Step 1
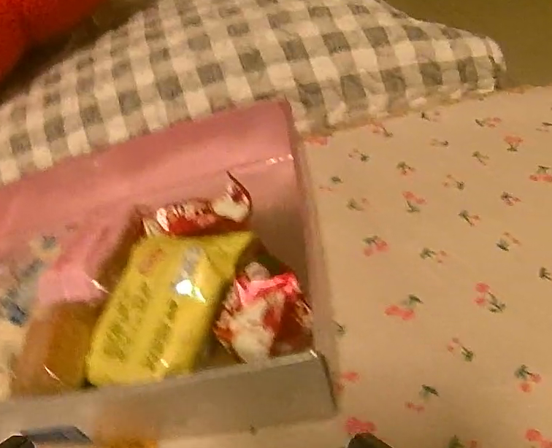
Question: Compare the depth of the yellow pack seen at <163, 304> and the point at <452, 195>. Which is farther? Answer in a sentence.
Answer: Of the yellow pack seen at <163, 304> and the point at <452, 195>, the one with the larger depth is the point at <452, 195>.

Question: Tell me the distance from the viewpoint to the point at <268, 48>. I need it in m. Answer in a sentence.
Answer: The photo places the point at <268, 48> at a depth of 0.374 meters.

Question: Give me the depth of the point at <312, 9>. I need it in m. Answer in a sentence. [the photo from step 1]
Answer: In camera coordinates, the point at <312, 9> has a depth of 0.390 meters.

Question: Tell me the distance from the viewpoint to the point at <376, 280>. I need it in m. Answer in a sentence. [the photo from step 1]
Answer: From the look of it, the point at <376, 280> is 0.263 meters from the camera.

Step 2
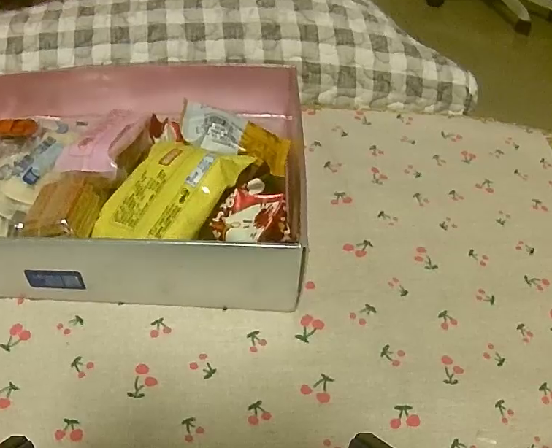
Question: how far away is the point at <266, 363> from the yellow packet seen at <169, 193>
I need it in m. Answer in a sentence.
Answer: distance from the yellow packet seen at <169, 193> to the point at <266, 363> is roughly 0.099 meters

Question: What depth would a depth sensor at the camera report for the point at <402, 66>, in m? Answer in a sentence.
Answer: The scene depth at the point at <402, 66> is 0.443 meters.

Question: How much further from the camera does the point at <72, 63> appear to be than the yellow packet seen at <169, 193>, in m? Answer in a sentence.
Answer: Relative to the yellow packet seen at <169, 193>, the point at <72, 63> is further back by 0.133 meters.

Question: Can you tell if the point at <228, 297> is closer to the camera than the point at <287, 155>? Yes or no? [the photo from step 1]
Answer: yes

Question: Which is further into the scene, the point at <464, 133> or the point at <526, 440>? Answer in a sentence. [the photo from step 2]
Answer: For the point at <464, 133> versus the point at <526, 440>, the deeper object is the point at <464, 133>.

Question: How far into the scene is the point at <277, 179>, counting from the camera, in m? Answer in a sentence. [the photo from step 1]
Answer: The point at <277, 179> is at a depth of 0.342 meters.

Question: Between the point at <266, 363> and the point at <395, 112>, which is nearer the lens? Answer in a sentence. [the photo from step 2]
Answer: Between the point at <395, 112> and the point at <266, 363>, the one that comes first in depth is the point at <266, 363>.

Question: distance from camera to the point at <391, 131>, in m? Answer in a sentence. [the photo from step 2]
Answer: The range from the camera to the point at <391, 131> is 0.417 meters.

